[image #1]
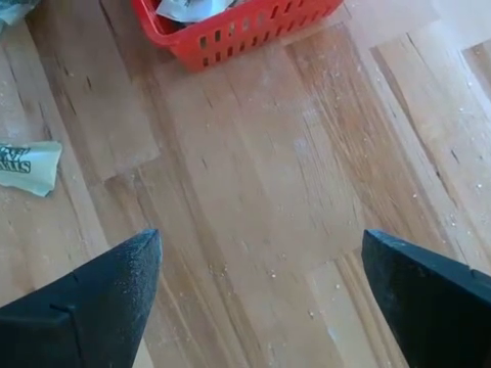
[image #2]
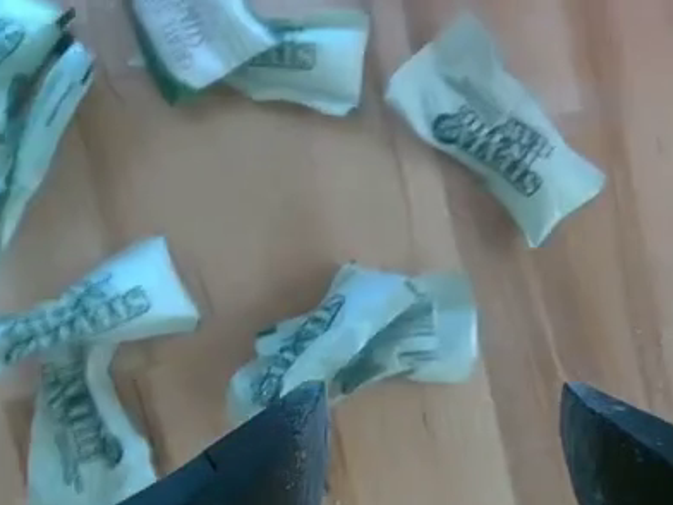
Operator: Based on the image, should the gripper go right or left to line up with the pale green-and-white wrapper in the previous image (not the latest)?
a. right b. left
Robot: b
